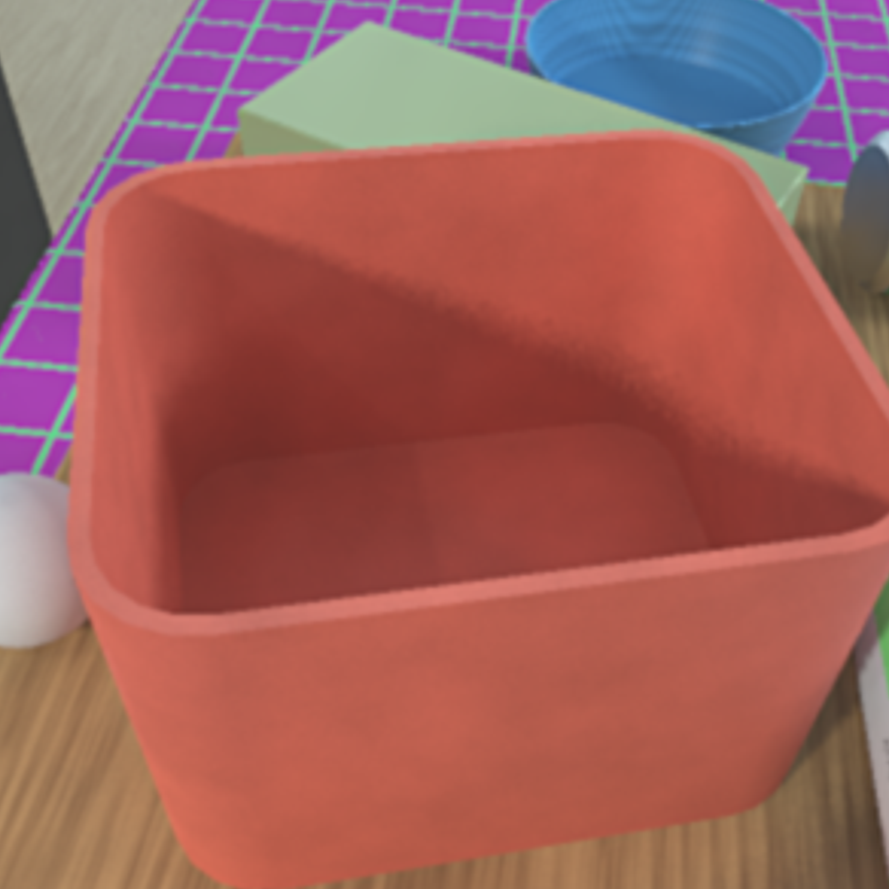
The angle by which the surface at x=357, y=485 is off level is 0°.
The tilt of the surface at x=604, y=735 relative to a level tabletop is 90°.
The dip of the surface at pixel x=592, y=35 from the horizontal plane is 73°.
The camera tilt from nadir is 44°.
